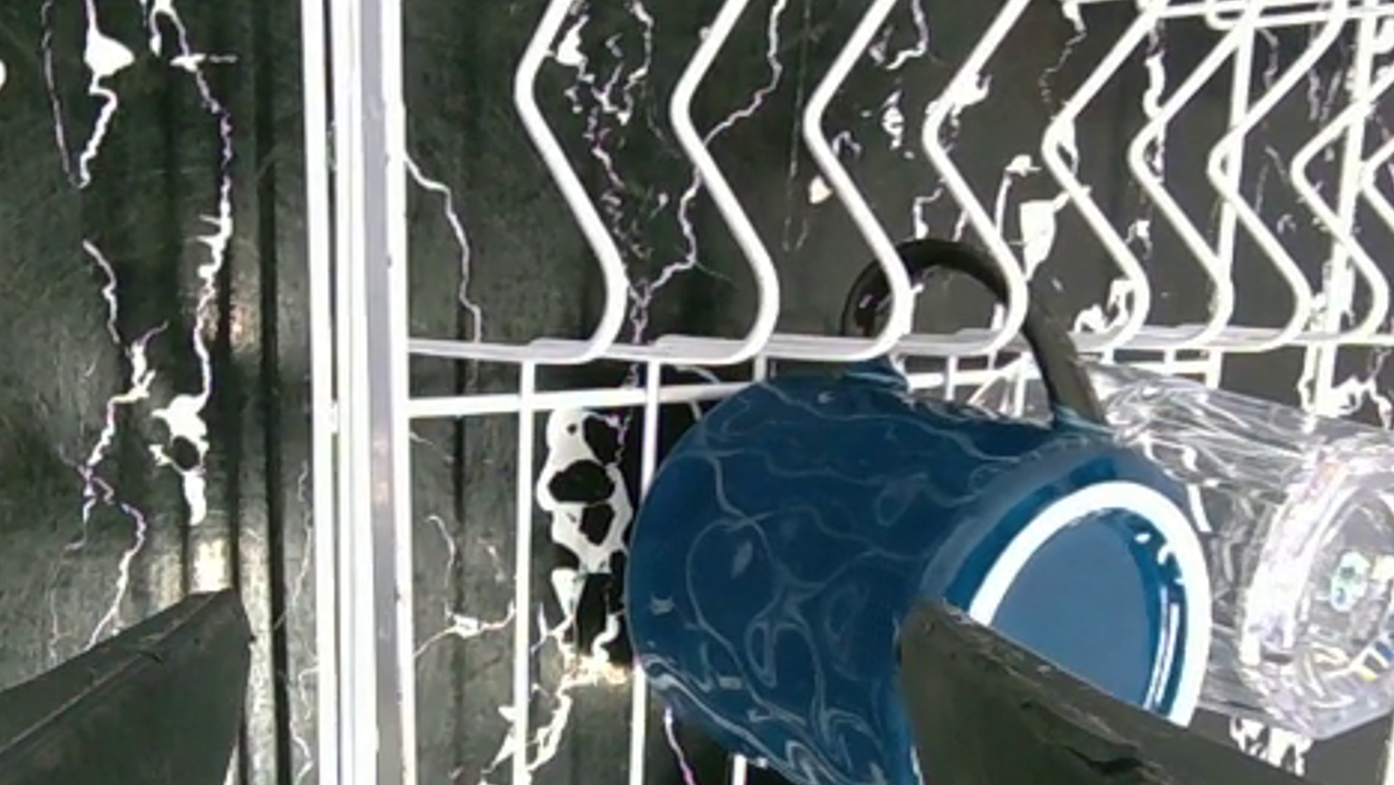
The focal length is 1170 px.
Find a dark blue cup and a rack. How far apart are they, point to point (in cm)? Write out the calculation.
Dark blue cup: pixel (831, 502), depth ≈ 21.5 cm
Rack: pixel (1261, 237), depth ≈ 38.0 cm
Offset in the image plane ≈ 19.5 cm
Depth offset = 38.0 - 21.5 = 16.5 cm
Total distance = √(offset in the image plane² + depth offset²) = √(19.5² + 16.5²) = 25.5 cm
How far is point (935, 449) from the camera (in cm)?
21.0
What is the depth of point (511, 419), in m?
0.267
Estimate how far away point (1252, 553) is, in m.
0.230
